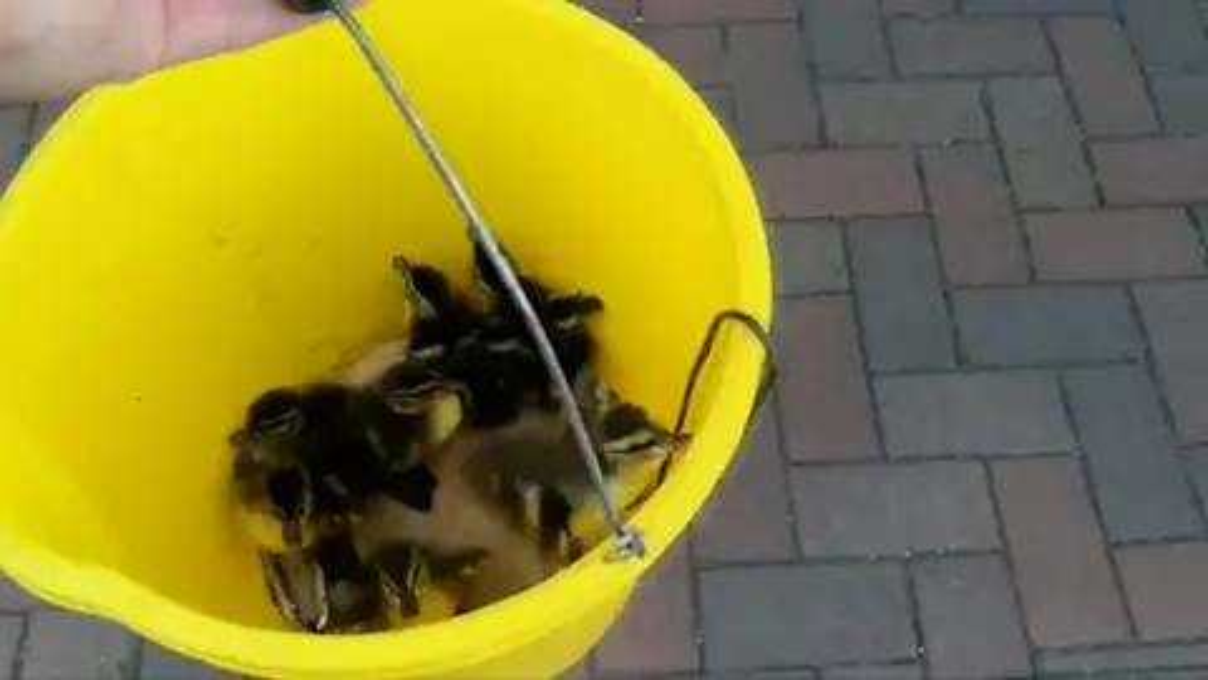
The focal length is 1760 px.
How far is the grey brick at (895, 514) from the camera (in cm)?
139.8
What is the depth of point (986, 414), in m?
1.448
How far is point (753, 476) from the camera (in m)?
1.398
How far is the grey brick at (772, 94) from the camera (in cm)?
164.2
